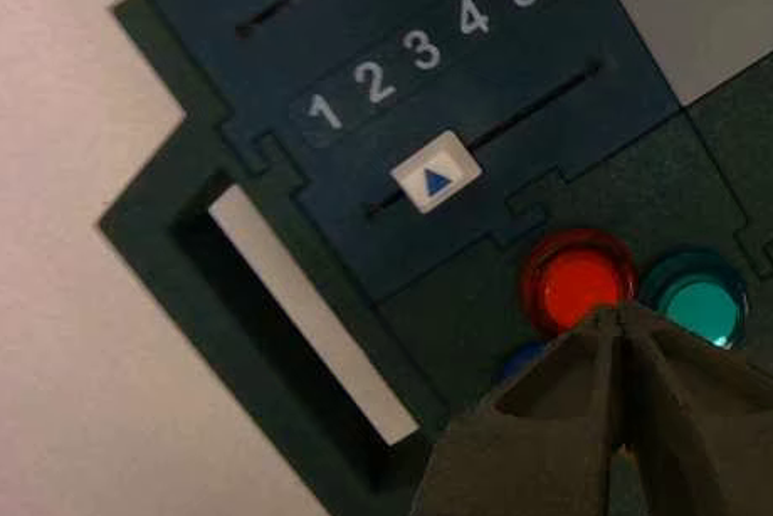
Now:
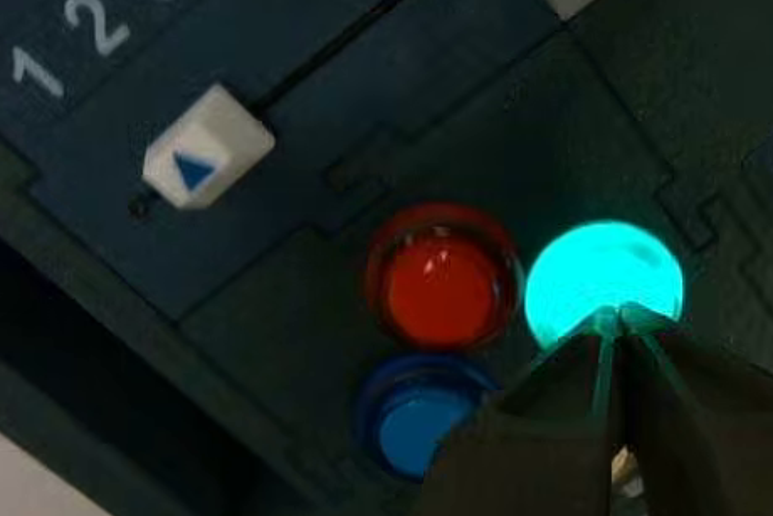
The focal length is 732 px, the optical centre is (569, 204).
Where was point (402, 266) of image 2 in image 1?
[550, 274]
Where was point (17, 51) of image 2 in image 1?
[317, 96]
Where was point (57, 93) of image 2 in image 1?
[336, 127]
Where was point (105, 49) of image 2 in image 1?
[375, 99]
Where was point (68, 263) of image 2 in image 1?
[309, 251]
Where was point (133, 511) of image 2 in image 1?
[306, 465]
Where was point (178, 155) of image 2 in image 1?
[429, 171]
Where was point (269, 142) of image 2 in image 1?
[478, 171]
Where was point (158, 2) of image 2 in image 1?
[418, 71]
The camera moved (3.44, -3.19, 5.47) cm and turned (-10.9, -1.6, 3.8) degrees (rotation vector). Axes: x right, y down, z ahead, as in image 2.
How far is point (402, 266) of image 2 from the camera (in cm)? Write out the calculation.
Same point in image 1: (550, 274)
Lens distortion: small
Corrected for the turn = (550, 274) rotated by (10.9, 1.6, -3.8) degrees = (571, 135)
Shift in x = 571 - 402 = 169 px
Pixels from centre = 571 - 569 = 2 px
Depth = (focal length * move right - pixels from centre * move ahead) / shift = (732 * 3.44 - 2 * 5.47) / 169 = (2518.08 - 10.94) / 169 = 2507.14 / 169 = 14.8 cm
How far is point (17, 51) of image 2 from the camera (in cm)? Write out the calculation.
Same point in image 1: (317, 96)
Lens distortion: too large to triangulate
Estimated depth ≈ 12.7 cm
